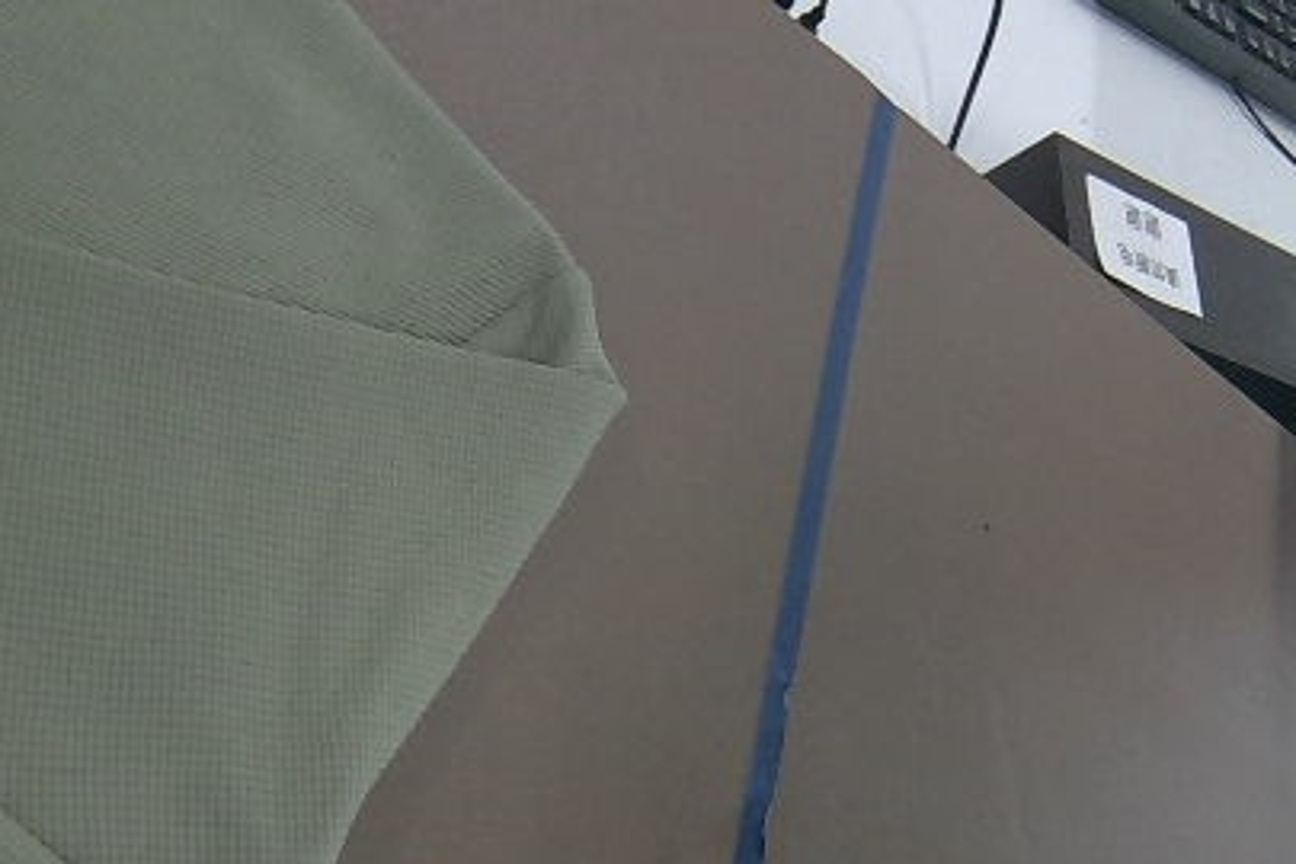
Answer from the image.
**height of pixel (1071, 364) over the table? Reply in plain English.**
Relative to the table, the height of pixel (1071, 364) is 0 mm.

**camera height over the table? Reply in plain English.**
The camera is 298 mm above the table.

